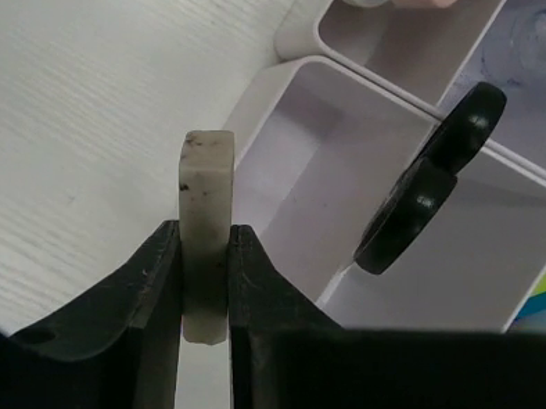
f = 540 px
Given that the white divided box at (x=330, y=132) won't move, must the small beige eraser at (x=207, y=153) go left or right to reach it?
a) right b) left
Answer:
a
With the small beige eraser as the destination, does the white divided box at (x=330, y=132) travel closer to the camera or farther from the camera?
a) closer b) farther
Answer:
a
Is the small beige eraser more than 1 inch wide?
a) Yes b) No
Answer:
b
